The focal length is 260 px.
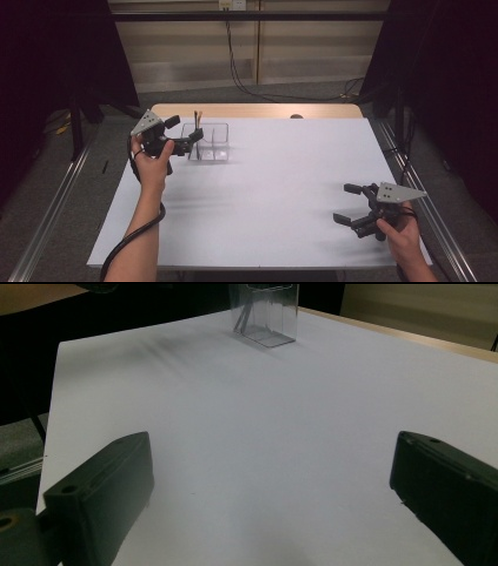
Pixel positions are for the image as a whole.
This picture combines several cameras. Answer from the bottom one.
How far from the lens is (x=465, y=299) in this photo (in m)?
1.156

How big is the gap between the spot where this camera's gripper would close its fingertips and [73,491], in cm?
7.4

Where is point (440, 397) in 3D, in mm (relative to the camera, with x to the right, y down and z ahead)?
(201, -29, 266)

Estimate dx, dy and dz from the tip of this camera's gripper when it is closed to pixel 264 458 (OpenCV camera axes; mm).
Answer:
(5, 22, 100)

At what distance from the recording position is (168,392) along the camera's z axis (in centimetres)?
31.6

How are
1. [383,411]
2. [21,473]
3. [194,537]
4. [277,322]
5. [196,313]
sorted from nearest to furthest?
[194,537] < [383,411] < [277,322] < [196,313] < [21,473]

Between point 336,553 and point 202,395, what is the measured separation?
0.218 metres

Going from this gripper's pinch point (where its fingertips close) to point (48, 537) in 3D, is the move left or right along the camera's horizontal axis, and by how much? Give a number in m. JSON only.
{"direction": "left", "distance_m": 0.051}

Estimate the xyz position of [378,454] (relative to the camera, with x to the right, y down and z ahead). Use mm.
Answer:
(106, 24, 207)

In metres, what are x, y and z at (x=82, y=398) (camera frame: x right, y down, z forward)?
(-0.211, -0.033, 0.322)

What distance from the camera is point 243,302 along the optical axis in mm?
421

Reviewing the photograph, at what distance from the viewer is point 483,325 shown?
3.750ft

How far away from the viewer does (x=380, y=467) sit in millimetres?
194

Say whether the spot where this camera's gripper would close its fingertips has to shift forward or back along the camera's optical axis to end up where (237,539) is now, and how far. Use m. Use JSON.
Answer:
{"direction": "forward", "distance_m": 0.043}

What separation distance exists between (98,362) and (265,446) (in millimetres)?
350

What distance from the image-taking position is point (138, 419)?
27.3 cm

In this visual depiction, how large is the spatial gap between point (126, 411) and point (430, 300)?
1.552 metres

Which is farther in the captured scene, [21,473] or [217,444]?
[21,473]

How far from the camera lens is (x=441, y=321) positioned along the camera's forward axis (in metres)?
1.263

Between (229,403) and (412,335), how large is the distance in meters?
0.399

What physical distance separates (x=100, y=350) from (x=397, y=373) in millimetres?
488

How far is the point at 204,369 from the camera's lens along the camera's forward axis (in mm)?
364

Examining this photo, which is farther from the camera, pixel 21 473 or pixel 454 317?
pixel 454 317

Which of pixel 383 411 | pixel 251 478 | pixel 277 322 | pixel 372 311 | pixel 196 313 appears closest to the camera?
pixel 251 478

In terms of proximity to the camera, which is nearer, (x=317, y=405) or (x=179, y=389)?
(x=317, y=405)

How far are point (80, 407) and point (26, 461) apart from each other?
1203 mm

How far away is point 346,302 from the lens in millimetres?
1611
